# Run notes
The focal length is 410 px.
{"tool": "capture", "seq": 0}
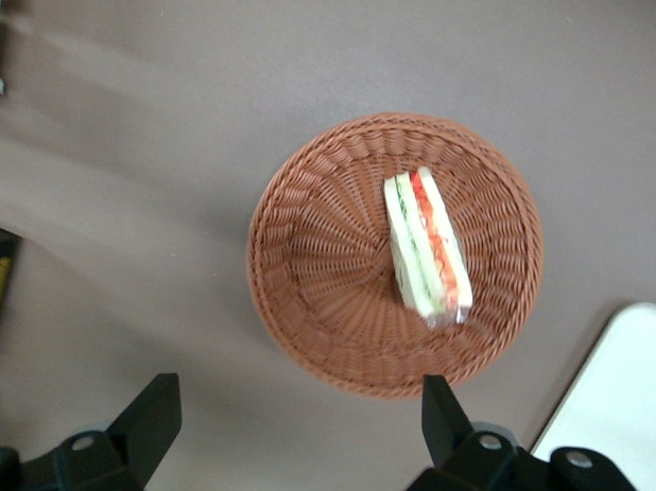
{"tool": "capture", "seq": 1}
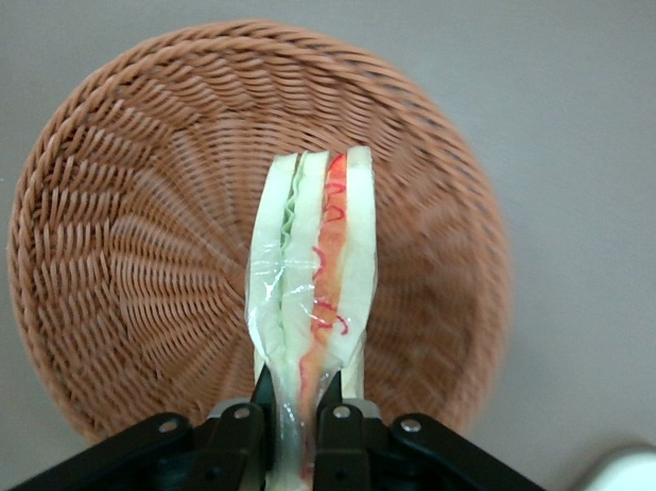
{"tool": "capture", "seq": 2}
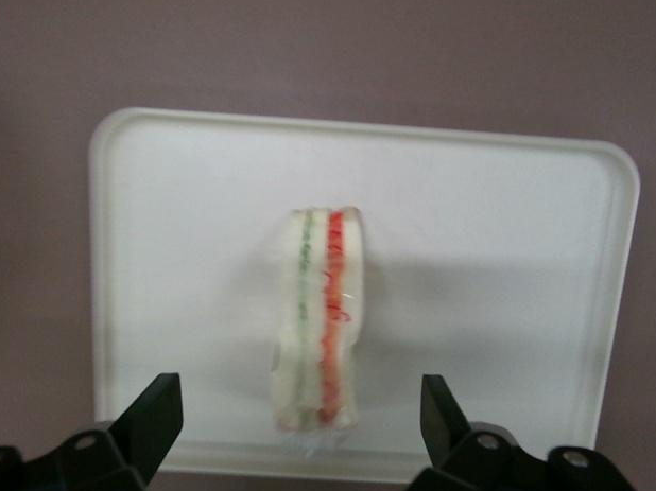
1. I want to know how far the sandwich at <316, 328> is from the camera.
0.272m.
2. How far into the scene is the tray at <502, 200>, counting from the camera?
About 0.297m from the camera.
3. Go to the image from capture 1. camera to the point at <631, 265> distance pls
0.257m, roughly.
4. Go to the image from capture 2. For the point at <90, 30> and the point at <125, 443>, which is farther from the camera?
The point at <90, 30> is deeper.
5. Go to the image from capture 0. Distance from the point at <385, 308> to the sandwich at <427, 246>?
0.123m
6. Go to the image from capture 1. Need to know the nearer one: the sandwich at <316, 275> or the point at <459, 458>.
Going with the point at <459, 458>.
